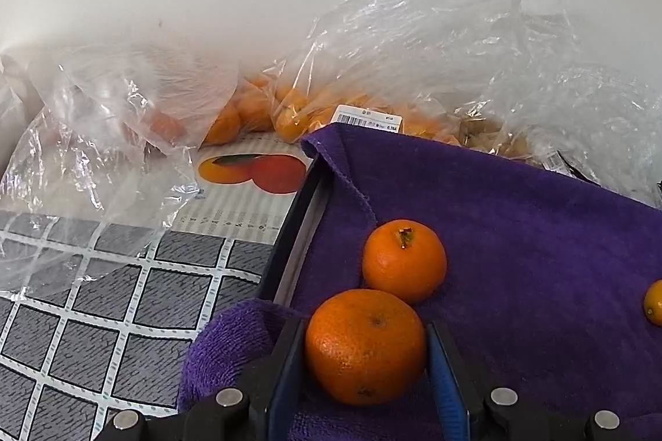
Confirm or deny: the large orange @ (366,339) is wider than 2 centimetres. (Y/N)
Y
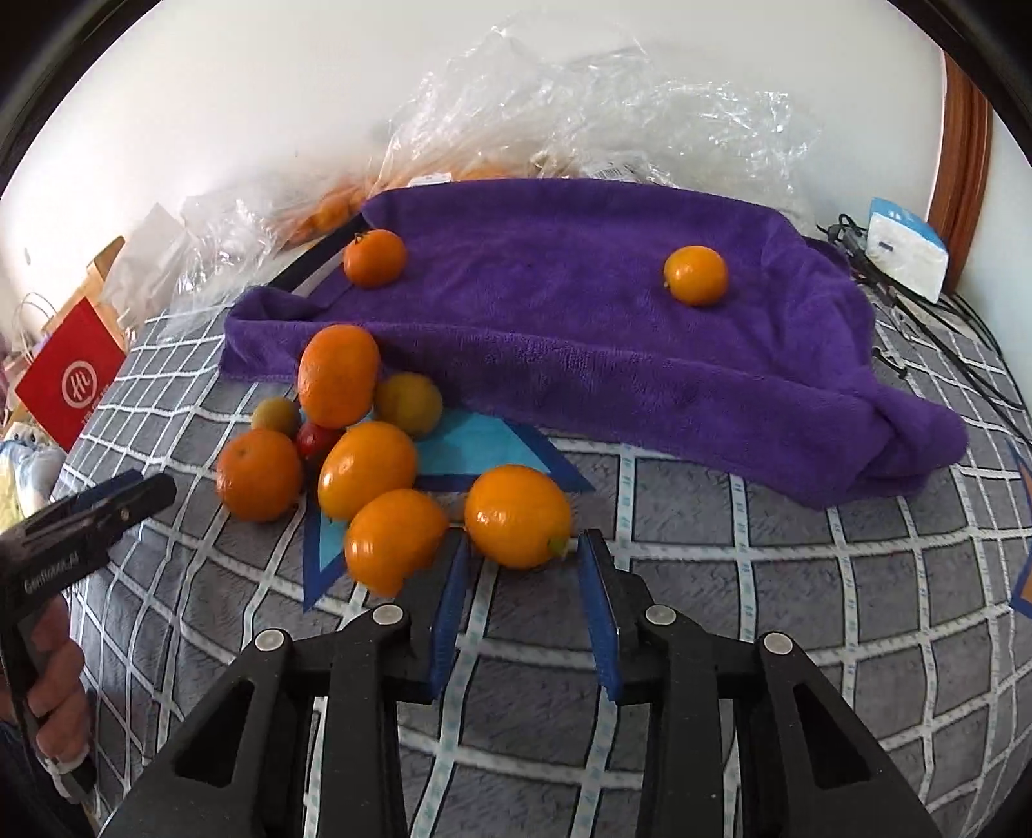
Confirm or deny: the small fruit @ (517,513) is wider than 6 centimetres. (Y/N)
N
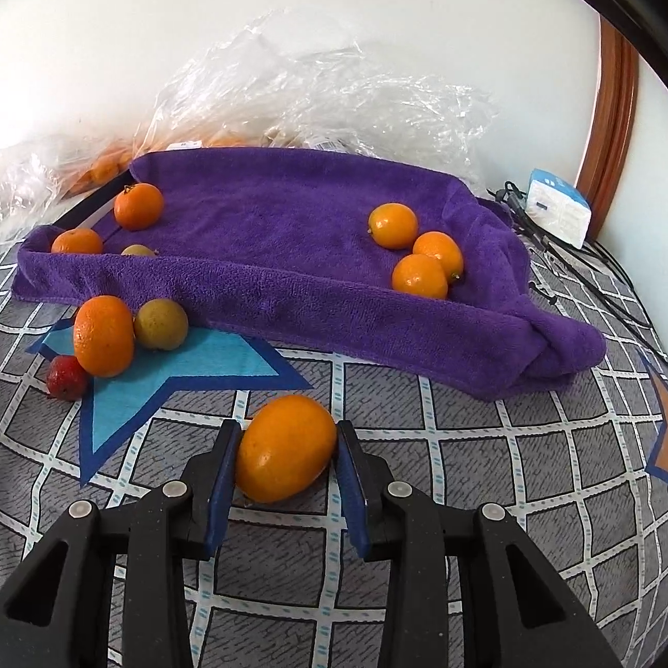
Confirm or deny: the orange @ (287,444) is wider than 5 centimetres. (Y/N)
N
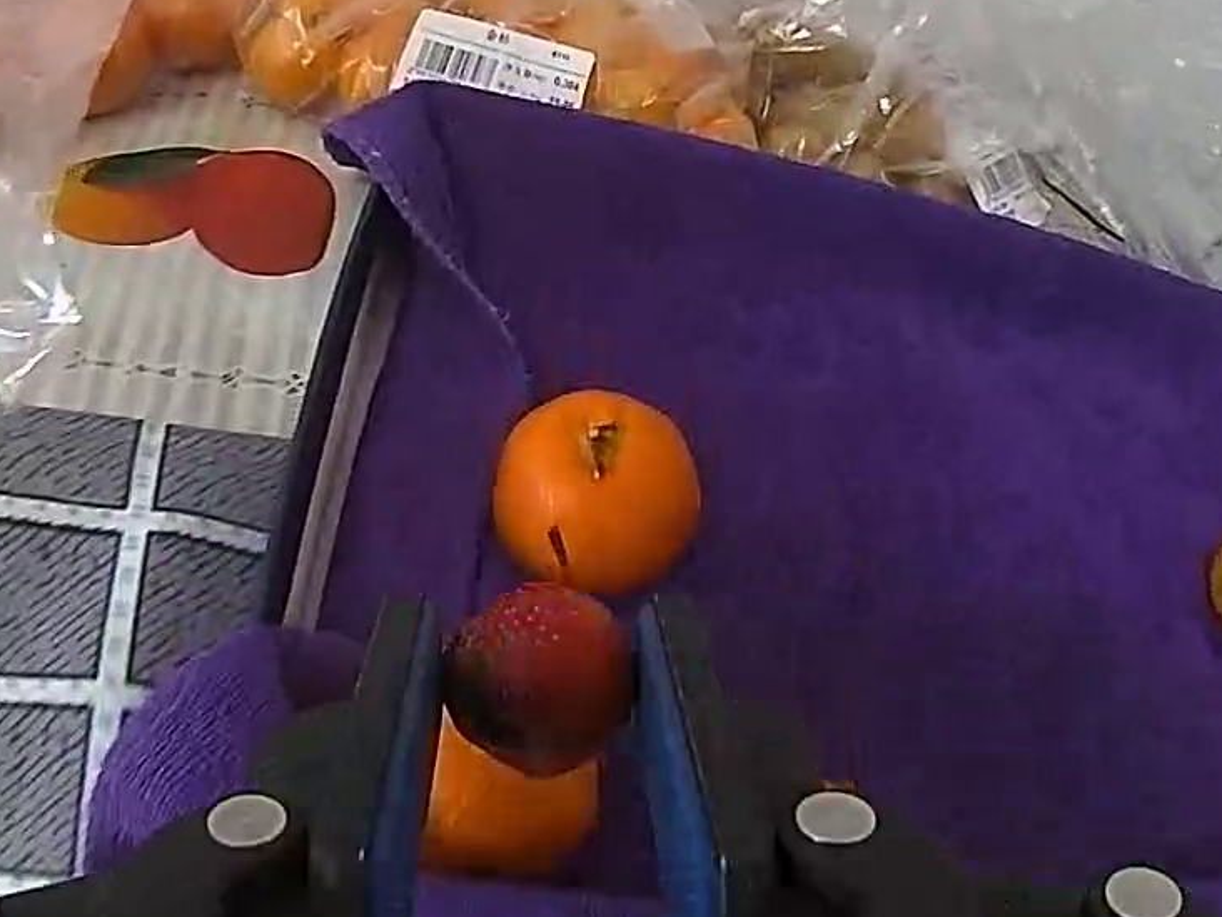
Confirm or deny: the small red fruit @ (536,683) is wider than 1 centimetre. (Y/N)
Y
